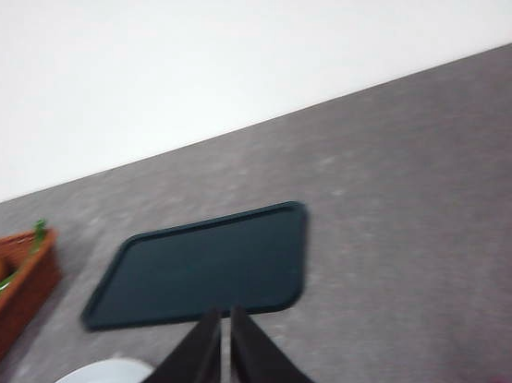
(1) Where does the dark tray located at (208, 262) sit, left or right, with respect to the gripper?
Solution: left
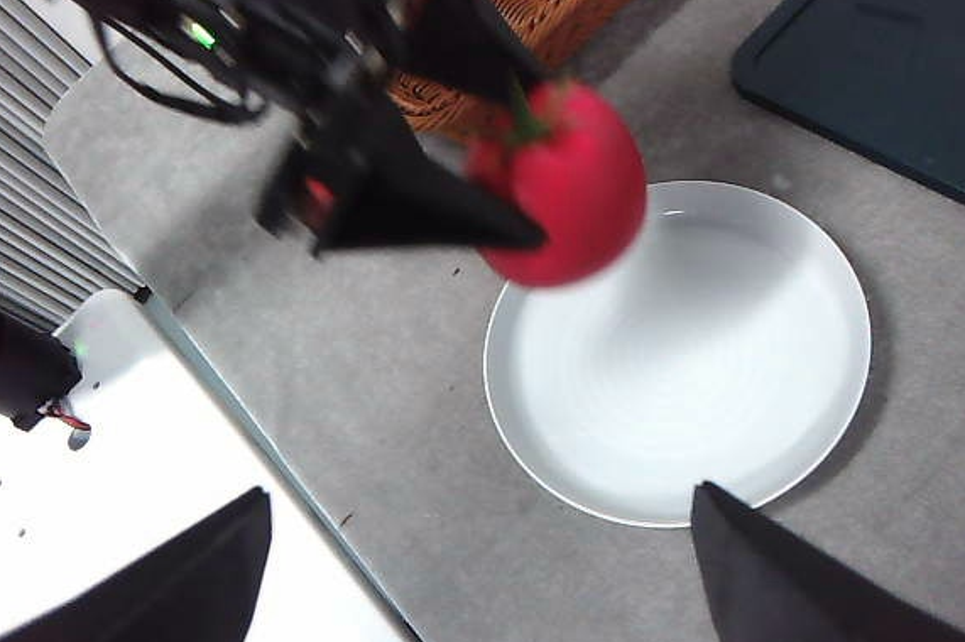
(2) Where does the tomato located at (567, 183) sit, left or right, with respect to the gripper?
Solution: right
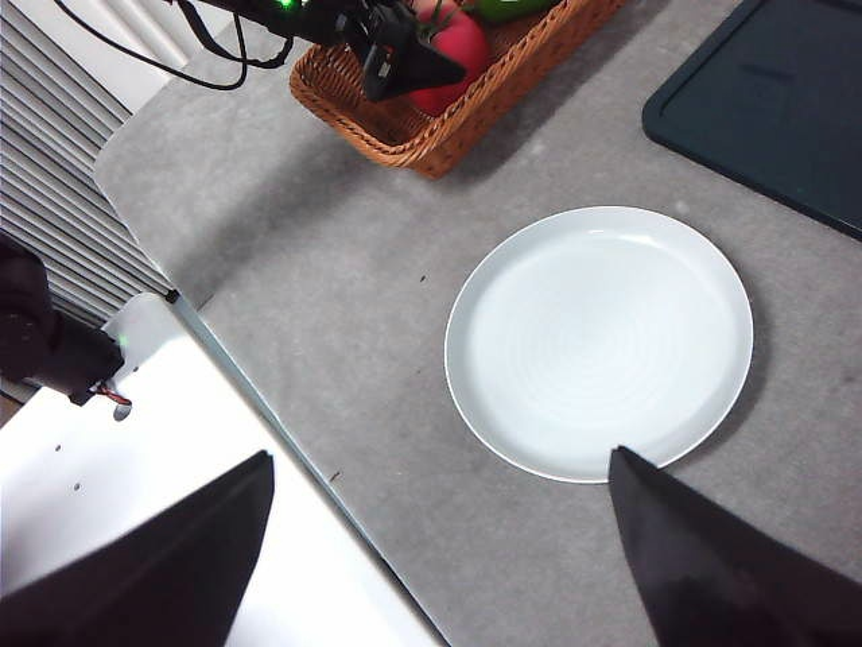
(3) Where does the tomato located at (458, 55) sit, left or right, with respect to the gripper?
Solution: right
